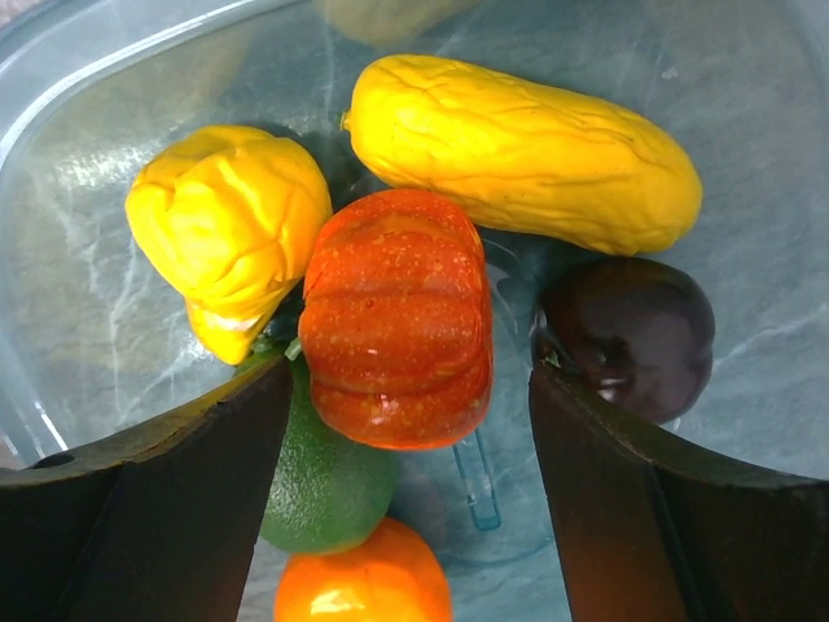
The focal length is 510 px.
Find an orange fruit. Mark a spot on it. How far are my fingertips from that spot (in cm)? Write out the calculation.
Where the fingertips would meet: at (406, 371), depth ≈ 14.9 cm
Orange fruit: at (386, 579), depth ≈ 20.9 cm
Ahead = object depth − fingertip depth = 20.9 − 14.9 = 6.0 cm
Right of the fingertips ≈ -1.0 cm
Down from the fingertips ≈ 9.4 cm
Straight-line distance = √(ahead² + right² + down²) = √(6.0² + (-1.0)² + 9.4²) = 11.2 cm
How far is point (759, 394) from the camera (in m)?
0.235
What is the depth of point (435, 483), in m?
0.252
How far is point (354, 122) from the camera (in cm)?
16.0
